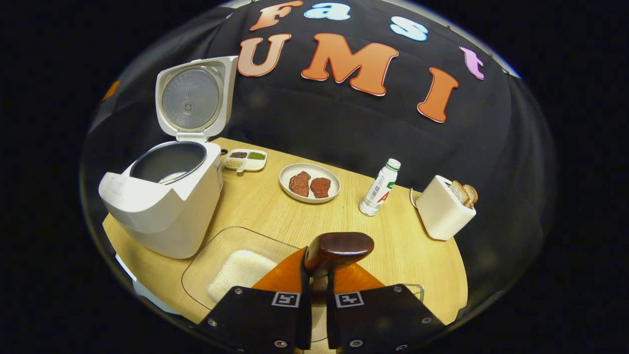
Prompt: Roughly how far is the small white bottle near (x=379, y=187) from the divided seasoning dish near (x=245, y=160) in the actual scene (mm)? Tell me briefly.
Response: Straight-line distance, the small white bottle near (x=379, y=187) to the divided seasoning dish near (x=245, y=160): 510 mm.

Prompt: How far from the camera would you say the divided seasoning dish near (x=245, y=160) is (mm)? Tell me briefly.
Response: Looking through the camera, the divided seasoning dish near (x=245, y=160) is about 607 mm away.

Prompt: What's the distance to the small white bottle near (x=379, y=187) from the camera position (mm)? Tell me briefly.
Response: Along the camera's viewing axis, the small white bottle near (x=379, y=187) is 415 mm out.

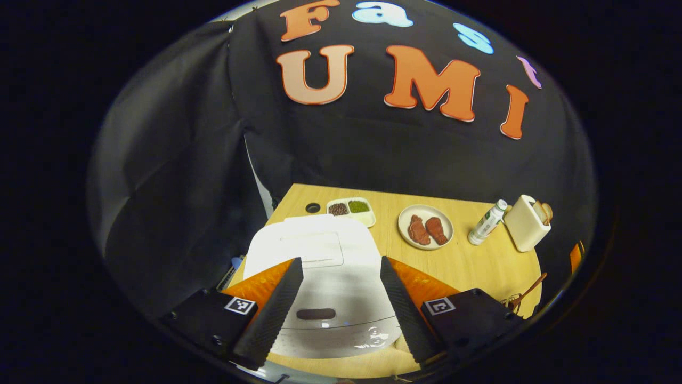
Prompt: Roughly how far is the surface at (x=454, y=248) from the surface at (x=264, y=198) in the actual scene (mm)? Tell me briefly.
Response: Straight-line distance, the surface at (x=454, y=248) to the surface at (x=264, y=198): 1223 mm.

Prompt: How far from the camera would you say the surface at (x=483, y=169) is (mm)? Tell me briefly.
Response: Looking through the camera, the surface at (x=483, y=169) is about 532 mm away.

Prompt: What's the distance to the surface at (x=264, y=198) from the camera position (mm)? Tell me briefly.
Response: Along the camera's viewing axis, the surface at (x=264, y=198) is 1194 mm out.

